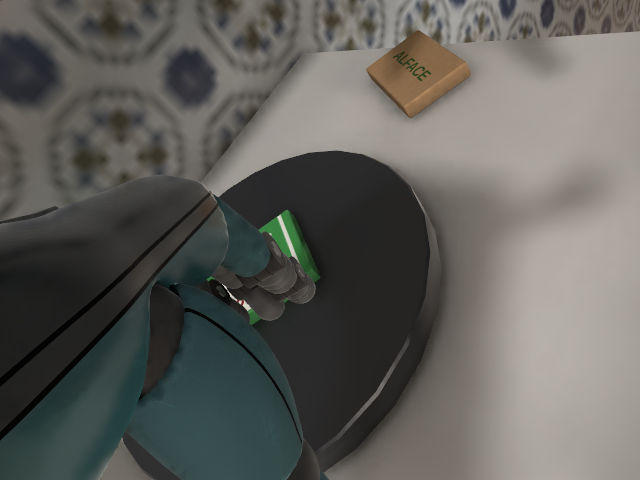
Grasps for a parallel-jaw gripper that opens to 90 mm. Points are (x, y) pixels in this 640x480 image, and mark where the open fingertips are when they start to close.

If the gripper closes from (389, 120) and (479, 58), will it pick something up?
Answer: Yes

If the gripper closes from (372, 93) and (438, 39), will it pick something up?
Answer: Yes

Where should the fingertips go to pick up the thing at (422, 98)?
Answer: [[377, 103], [455, 46]]

